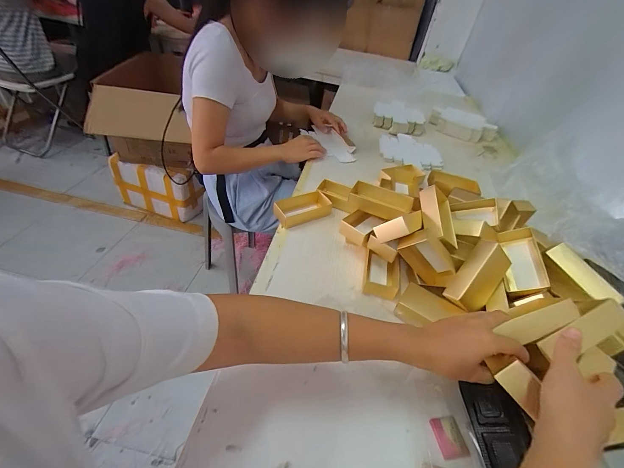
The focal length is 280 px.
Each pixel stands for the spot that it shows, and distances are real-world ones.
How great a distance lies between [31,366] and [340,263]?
423 millimetres

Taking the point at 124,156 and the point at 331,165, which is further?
the point at 124,156

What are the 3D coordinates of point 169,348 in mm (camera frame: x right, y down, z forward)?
(-117, 94, 234)

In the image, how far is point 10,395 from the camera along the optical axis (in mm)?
160

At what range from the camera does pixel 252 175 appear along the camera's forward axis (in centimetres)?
91.0

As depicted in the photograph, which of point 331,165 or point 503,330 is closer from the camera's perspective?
point 503,330

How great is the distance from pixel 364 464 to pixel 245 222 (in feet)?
2.49

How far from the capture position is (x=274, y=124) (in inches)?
39.09

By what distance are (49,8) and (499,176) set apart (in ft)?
8.52

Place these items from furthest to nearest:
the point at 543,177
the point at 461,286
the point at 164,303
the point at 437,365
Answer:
the point at 543,177, the point at 461,286, the point at 437,365, the point at 164,303

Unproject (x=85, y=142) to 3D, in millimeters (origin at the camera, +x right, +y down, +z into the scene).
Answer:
(-1617, -652, 2027)

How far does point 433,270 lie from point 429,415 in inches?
9.40

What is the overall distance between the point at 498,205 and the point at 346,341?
1.366 ft

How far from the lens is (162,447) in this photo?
0.87 m

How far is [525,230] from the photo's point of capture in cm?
49.6

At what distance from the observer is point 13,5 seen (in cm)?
171.2

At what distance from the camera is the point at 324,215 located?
62.8 cm

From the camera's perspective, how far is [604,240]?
430mm

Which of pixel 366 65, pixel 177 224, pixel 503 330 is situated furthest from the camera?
pixel 177 224

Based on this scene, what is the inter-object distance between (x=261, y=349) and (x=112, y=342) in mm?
133

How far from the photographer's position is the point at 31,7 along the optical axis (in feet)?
5.67

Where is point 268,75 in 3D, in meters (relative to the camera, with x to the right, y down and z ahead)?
(-0.125, -0.451, 0.806)

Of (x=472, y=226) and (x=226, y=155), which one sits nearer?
(x=472, y=226)
